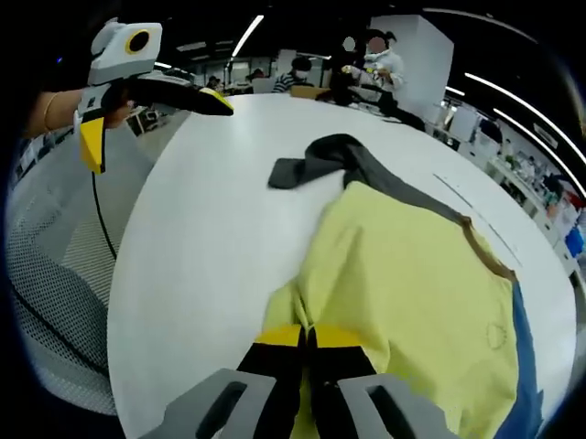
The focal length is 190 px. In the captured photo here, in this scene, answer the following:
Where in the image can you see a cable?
(103,229)

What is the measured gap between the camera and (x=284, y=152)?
320 millimetres

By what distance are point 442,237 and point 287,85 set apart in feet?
6.00

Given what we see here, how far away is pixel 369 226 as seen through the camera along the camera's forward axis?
174mm

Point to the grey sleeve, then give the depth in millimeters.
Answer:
[334,155], 289 millimeters

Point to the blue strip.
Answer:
[532, 365]

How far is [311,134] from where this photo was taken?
415mm

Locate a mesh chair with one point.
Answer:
(55, 273)

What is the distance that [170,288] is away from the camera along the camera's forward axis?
126 millimetres

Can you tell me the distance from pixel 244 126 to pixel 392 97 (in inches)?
51.75

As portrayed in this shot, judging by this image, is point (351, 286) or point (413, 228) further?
point (413, 228)

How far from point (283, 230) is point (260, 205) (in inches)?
1.86

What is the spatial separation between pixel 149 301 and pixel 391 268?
0.667 ft

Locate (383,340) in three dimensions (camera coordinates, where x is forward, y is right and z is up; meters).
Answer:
(0.099, 0.049, -0.064)

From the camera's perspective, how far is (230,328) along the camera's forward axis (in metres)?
0.11

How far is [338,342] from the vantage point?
0.08 meters

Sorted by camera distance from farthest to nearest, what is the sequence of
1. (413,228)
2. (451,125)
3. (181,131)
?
(451,125), (181,131), (413,228)

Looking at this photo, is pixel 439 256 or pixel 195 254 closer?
pixel 195 254

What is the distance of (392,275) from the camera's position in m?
0.15

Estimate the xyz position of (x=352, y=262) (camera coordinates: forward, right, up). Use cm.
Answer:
(13.8, 3.7, -2.0)

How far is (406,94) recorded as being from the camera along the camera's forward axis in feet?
5.79

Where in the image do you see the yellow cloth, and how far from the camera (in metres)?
(413, 283), 0.147 metres
